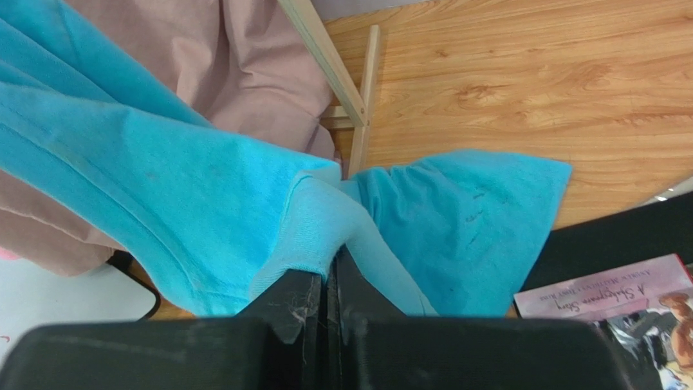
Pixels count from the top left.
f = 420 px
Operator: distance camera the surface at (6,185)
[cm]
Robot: 34.9
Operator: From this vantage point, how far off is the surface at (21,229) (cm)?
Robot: 40.2
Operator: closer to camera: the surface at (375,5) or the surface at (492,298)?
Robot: surface at (492,298)
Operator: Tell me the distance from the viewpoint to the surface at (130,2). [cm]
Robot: 35.7
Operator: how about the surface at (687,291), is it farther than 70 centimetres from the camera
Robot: no
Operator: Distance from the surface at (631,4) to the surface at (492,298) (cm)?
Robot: 35.8
